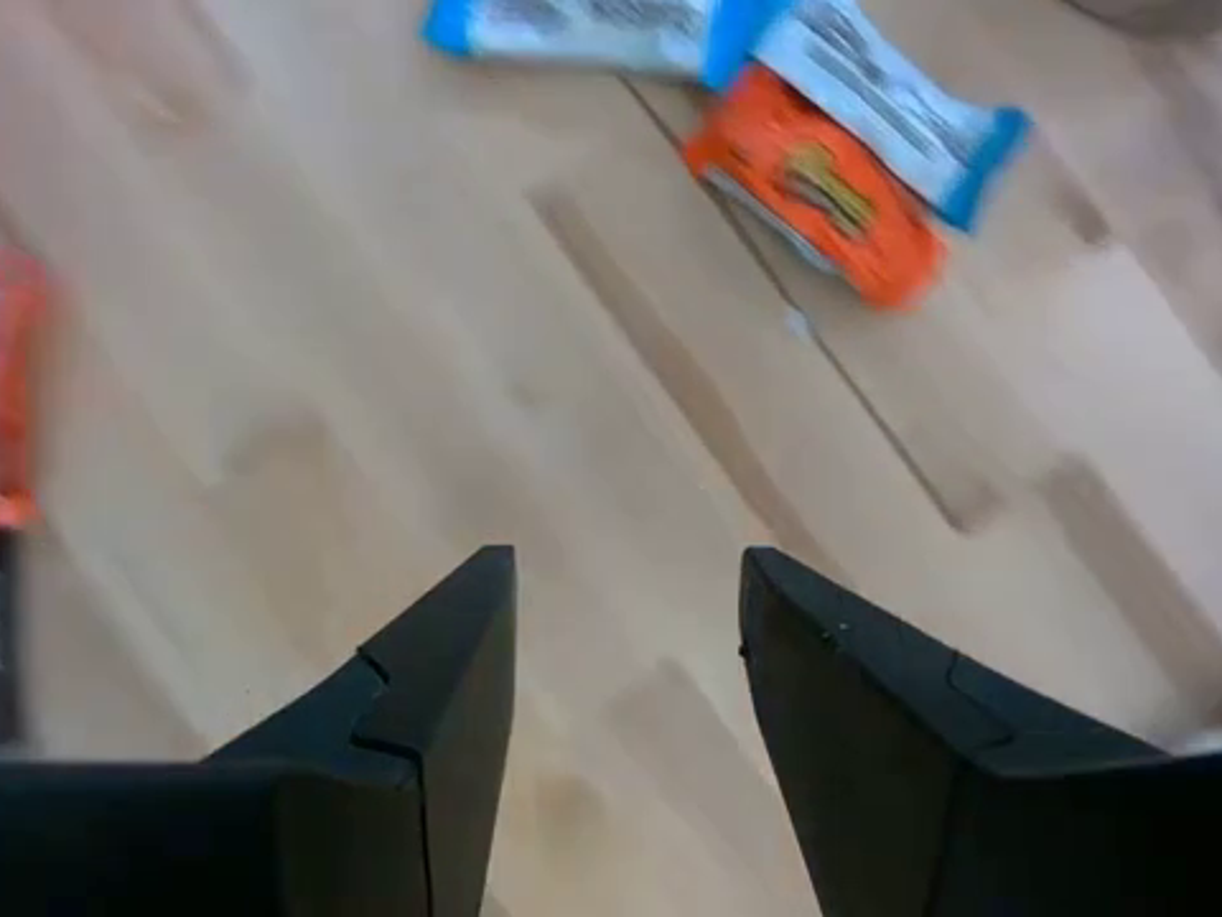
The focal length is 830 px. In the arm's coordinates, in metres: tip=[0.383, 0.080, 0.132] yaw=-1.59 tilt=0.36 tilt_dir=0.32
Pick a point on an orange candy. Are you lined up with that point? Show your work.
Orange candy: pixel (818, 182)
Spot straight below the gripper: (665, 509)
Offset right in the image ~ 0.041 m
Offset up in the image ~ 0.090 m
Image right, in the arm's axes = (cos(yaw), sin(yaw)) = (cos(-1.59), sin(-1.59)) = (-0.019, -1.000)
Image up, in the arm's axes = (-sin(yaw), cos(yaw)) = (1.000, -0.019)
Move = offset right * image right + offset up * image up = 0.041 * (-0.019, -1.000) + 0.090 * (1.000, -0.019) = (0.089, -0.043) m
Target = tip + move = (0.383, 0.080) + (0.089, -0.043) = (0.472, 0.037) m
Distance to move = sqrt(0.089**2 + (-0.043)**2) = 0.099 m
Lined up (within 0.02 m)? 0.099 >= 0.02, so no
